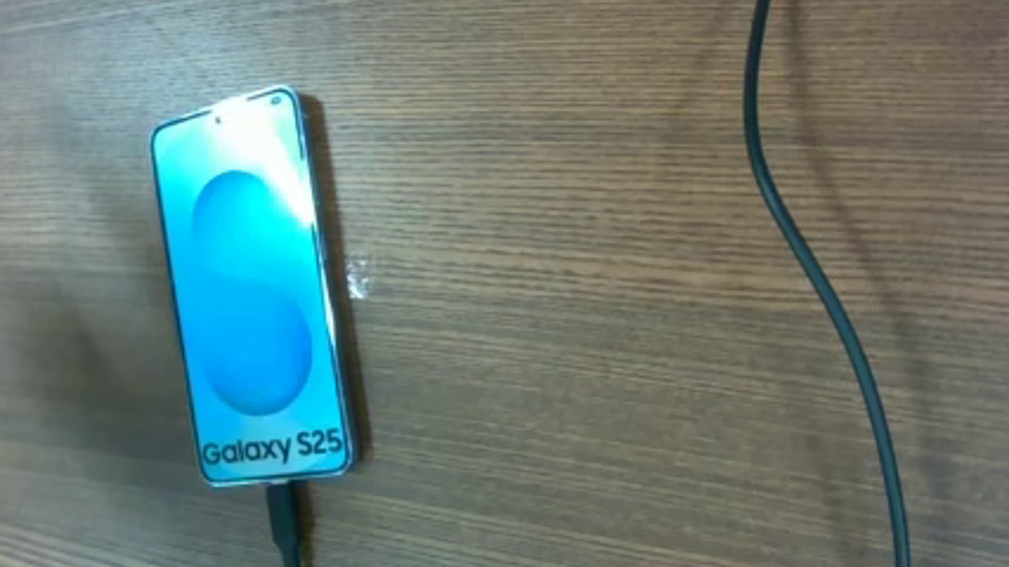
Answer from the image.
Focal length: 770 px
- the phone z-depth: 29.1 centimeters
- the phone length: 14.5 centimeters
